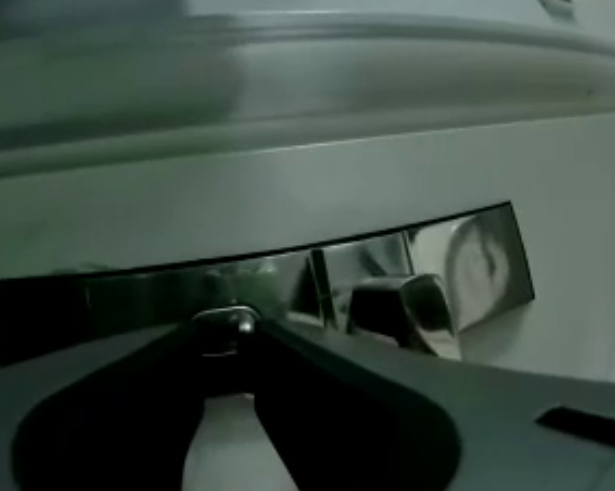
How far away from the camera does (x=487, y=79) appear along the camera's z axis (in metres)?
0.243

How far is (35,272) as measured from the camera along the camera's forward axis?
0.134 metres

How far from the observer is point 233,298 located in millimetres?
155

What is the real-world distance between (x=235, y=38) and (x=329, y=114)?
8.2 cm

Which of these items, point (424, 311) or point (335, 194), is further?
point (335, 194)

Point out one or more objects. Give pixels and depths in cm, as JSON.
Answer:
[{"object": "plate", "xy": [107, 300], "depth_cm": 13.9}]

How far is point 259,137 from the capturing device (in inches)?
7.15

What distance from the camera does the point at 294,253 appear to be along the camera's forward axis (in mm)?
165

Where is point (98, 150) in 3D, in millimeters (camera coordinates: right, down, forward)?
(-116, -50, 154)

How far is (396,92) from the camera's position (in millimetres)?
216

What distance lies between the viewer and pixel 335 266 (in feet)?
0.560

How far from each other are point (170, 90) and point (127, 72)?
0.033 metres

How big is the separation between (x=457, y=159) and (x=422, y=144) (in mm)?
28

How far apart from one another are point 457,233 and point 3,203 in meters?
0.263

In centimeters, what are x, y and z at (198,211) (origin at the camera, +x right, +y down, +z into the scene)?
(-5.6, -1.6, 16.4)

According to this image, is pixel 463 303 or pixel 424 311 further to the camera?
pixel 463 303

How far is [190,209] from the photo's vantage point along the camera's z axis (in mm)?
163

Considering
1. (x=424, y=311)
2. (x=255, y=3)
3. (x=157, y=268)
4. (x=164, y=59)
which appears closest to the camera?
(x=424, y=311)
